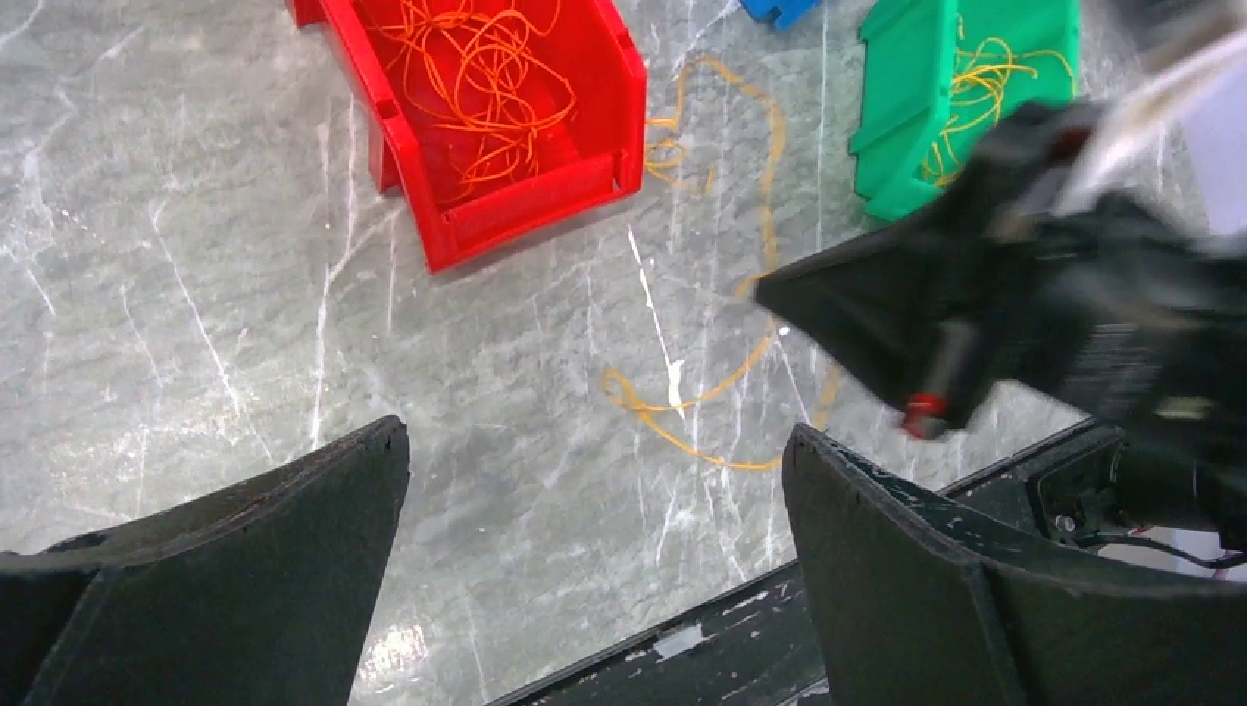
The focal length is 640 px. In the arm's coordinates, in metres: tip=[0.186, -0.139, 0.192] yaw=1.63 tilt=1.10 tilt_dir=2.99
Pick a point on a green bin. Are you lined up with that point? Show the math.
Green bin: at (910, 30)
Where the gripper would land if it went straight down: (465, 448)
Error right in the image ≈ 0.257 m
Error up in the image ≈ 0.270 m
Image right, in the arm's axes = (cos(yaw), sin(yaw)) = (cos(1.63), sin(1.63)) = (-0.059, 0.998)
Image up, in the arm's axes = (-sin(yaw), cos(yaw)) = (-0.998, -0.059)
Move = error right × image right + error up × image up = 0.257 × (-0.059, 0.998) + 0.270 × (-0.998, -0.059) = (-0.285, 0.241) m
New position = tip + move = (0.186, -0.139) + (-0.285, 0.241) = (-0.099, 0.102) m
Length of the move = √((-0.285)² + 0.241²) = 0.373 m
Lined up (within 0.02 m)? 0.373 ≥ 0.02, so no
